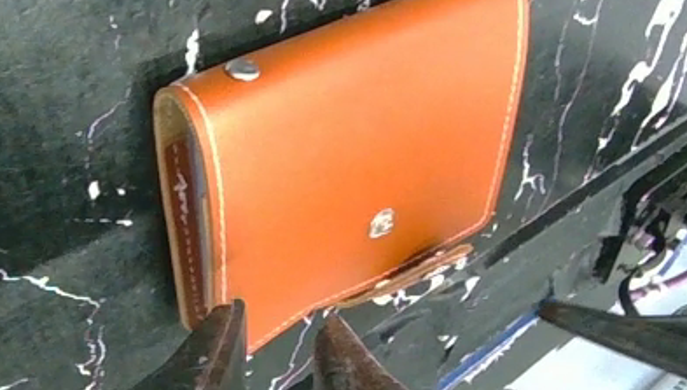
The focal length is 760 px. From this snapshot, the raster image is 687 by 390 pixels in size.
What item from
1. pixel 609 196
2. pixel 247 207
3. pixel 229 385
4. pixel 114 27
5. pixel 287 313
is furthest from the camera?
pixel 609 196

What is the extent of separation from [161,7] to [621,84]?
0.228 m

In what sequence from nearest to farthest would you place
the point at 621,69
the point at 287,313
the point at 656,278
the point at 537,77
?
the point at 287,313
the point at 537,77
the point at 621,69
the point at 656,278

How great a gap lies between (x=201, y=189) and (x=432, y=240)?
3.82 inches

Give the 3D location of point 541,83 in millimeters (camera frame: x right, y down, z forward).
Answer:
(67, -38, 266)

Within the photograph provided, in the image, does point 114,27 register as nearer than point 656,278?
Yes

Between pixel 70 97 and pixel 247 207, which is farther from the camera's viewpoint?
pixel 247 207

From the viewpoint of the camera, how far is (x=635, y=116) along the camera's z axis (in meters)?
0.346

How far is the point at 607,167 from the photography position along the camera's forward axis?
35.7 cm

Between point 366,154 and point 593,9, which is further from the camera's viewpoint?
point 593,9

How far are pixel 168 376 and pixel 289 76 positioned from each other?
0.249 feet

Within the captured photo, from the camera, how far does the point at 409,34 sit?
177 mm

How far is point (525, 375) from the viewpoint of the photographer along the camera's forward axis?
0.442 metres

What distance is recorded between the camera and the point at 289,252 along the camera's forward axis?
0.179 m

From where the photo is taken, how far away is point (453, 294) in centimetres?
31.1

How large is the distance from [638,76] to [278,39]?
0.208 m

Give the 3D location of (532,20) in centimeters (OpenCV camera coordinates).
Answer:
(5.8, -5.4, 24.0)

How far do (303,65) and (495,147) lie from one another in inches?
3.20

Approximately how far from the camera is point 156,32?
14.3 cm

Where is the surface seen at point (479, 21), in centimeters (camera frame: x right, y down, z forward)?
(3.3, -4.2, 19.0)

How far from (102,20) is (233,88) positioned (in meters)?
0.028

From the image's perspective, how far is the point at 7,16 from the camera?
0.396ft

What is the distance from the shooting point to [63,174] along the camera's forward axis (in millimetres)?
144
